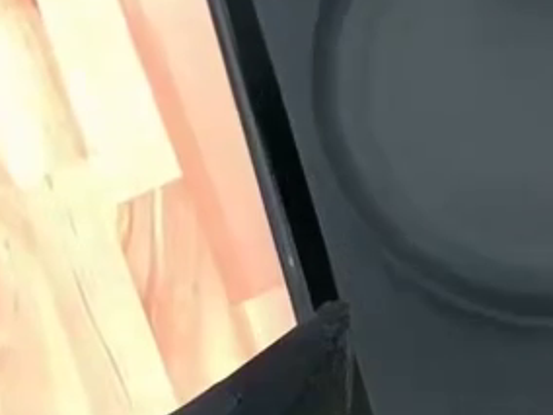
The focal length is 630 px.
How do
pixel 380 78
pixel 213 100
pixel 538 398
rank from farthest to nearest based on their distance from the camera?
1. pixel 213 100
2. pixel 380 78
3. pixel 538 398

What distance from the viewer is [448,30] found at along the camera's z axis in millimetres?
340

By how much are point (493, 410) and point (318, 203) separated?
14.2 centimetres

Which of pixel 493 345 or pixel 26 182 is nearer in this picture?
pixel 493 345

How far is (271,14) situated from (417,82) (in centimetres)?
9.4

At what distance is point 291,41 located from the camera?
0.36 metres

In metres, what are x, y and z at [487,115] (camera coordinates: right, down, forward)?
(0.114, -0.050, 0.328)

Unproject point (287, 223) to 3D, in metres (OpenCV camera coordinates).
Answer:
(0.007, 0.008, 0.338)

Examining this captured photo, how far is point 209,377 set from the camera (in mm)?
355

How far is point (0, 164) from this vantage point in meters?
0.41

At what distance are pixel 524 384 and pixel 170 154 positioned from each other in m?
0.23

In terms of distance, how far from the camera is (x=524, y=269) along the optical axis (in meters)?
0.31

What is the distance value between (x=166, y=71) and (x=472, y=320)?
226mm

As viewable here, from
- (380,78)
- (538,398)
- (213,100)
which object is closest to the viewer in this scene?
(538,398)

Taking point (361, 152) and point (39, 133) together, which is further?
point (39, 133)

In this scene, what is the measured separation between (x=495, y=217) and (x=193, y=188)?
169 mm

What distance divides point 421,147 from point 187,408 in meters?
0.28

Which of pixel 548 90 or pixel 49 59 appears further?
pixel 49 59

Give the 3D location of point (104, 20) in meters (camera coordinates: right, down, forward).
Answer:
(-0.098, -0.111, 0.404)

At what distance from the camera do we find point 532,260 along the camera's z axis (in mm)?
313

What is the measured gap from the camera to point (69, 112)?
400 mm

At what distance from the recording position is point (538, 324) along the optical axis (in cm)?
31.2

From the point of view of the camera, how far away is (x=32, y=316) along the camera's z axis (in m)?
0.39
